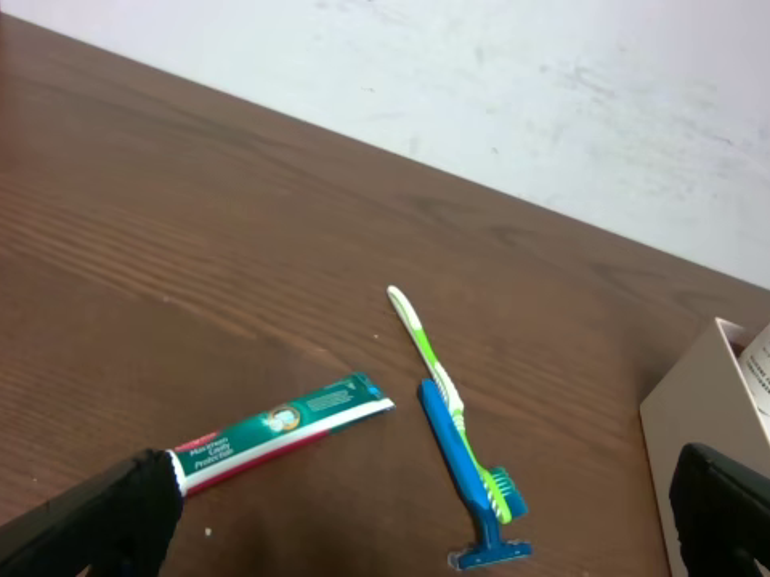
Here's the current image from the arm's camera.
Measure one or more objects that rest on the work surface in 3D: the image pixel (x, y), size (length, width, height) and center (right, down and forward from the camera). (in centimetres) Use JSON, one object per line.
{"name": "blue razor", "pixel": [490, 547], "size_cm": [10.5, 3.5, 1.6], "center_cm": [3.3, 9.8, 27.7]}

